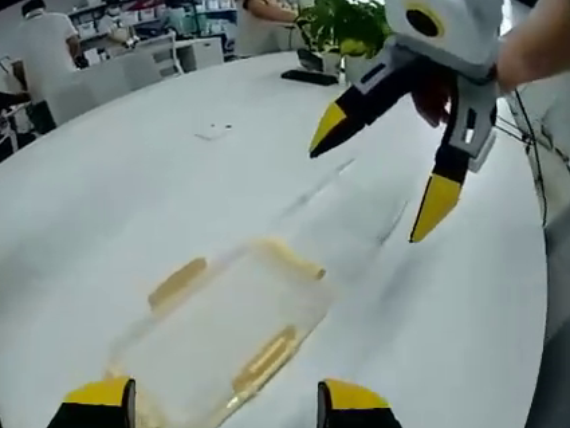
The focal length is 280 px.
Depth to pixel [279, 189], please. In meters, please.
Roughly 0.356 m.
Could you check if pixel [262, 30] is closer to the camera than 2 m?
Yep.
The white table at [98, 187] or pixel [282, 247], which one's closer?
Pixel [282, 247].
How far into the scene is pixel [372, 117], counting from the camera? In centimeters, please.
Roughly 21.9 cm.
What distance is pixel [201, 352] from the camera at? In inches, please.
Roughly 7.6 in.
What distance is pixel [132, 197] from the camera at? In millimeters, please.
Roughly 346 mm.
